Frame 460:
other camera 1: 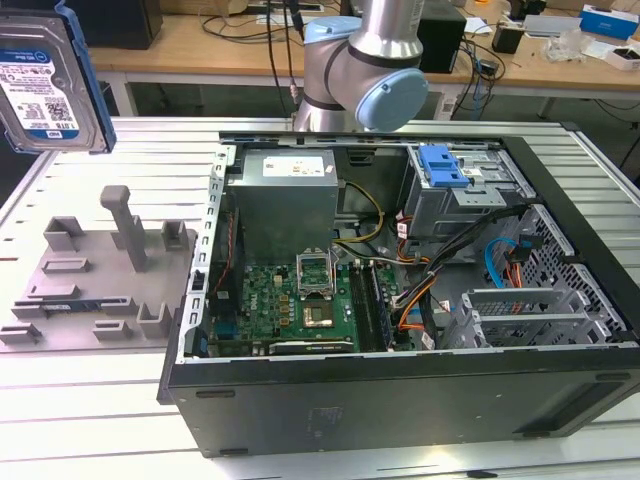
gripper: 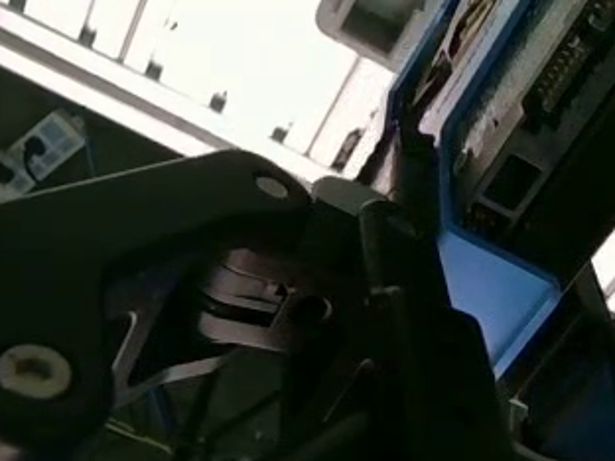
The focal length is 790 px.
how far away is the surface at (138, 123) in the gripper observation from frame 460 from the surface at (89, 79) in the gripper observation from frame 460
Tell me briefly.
Just about 0.037 m.

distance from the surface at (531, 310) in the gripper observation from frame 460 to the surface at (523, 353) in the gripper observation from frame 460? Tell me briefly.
0.014 m

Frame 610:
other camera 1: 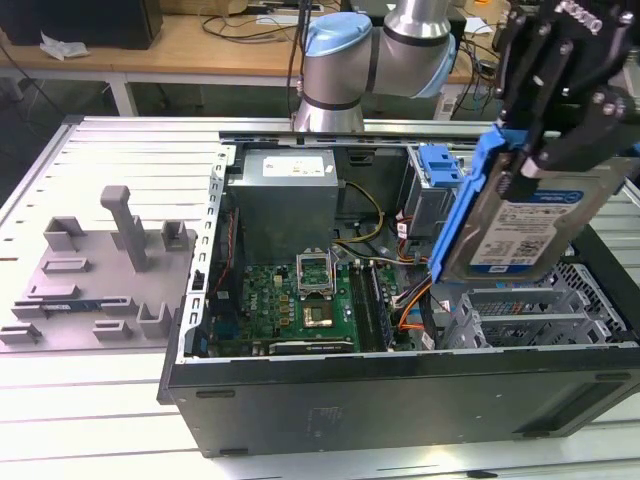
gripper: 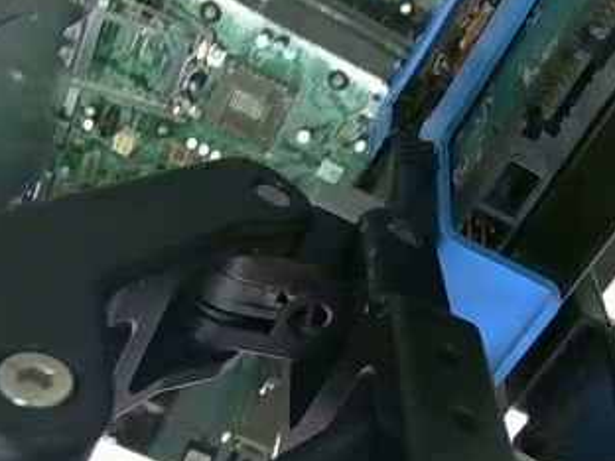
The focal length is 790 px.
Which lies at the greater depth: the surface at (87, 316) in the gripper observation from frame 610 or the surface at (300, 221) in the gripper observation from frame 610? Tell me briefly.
Looks like the surface at (300, 221) in the gripper observation from frame 610.

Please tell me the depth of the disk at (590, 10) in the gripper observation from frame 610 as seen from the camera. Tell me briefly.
The camera is 0.115 m from the disk at (590, 10) in the gripper observation from frame 610.

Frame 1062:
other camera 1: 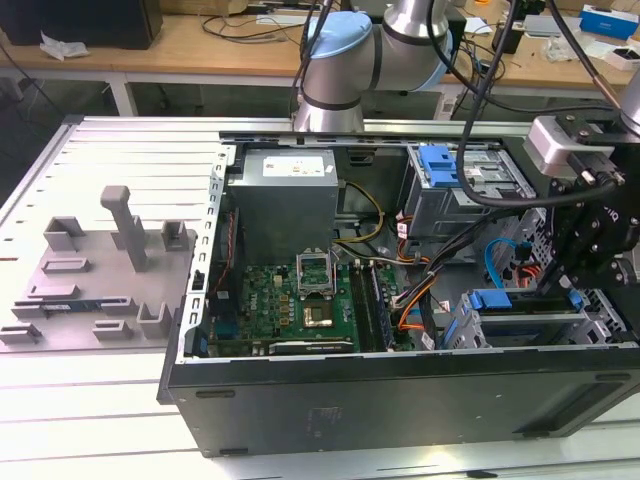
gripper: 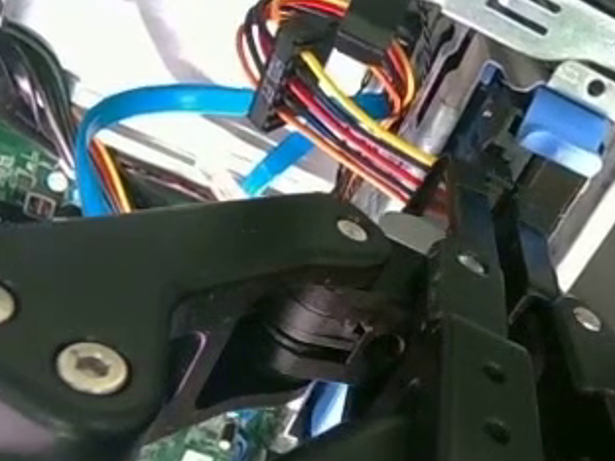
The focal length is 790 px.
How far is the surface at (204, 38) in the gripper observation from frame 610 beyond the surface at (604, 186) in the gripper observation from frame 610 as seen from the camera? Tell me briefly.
by 0.314 m

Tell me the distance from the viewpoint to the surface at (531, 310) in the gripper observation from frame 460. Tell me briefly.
Around 0.122 m.

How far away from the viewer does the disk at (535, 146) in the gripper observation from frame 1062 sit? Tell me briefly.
Close to 0.147 m.

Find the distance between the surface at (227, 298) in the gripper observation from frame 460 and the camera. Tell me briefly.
Somewhere near 0.108 m.

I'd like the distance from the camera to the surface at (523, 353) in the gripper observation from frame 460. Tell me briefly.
Depth: 0.133 m.

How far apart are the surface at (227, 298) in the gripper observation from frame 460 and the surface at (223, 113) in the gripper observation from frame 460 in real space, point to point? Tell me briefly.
That's roughly 0.384 m.

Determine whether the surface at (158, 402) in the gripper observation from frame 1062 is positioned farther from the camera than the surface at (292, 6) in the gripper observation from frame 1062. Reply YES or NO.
NO

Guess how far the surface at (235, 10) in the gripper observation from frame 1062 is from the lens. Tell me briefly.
0.303 m, roughly.

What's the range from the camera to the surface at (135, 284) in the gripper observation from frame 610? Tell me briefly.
Around 0.090 m.

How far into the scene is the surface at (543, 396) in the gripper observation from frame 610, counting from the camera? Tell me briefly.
Roughly 0.123 m.

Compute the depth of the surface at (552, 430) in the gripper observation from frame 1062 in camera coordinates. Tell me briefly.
About 0.104 m.

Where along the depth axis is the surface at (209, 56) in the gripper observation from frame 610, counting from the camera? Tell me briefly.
It's 0.437 m away.

